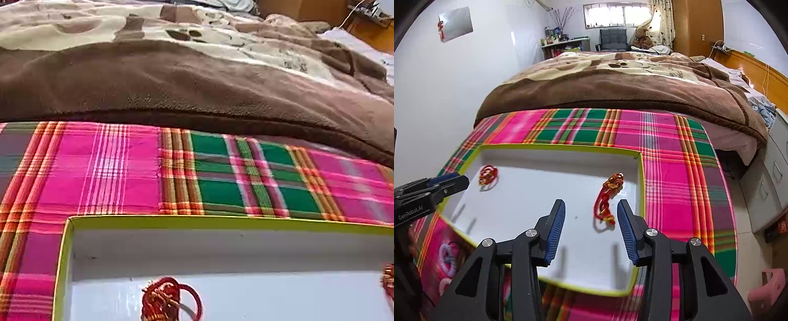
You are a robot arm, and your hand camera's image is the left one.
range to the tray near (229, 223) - 20.3 cm
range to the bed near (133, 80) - 62.9 cm
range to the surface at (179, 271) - 19.5 cm
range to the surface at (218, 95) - 66.5 cm
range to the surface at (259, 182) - 30.2 cm
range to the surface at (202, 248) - 20.2 cm
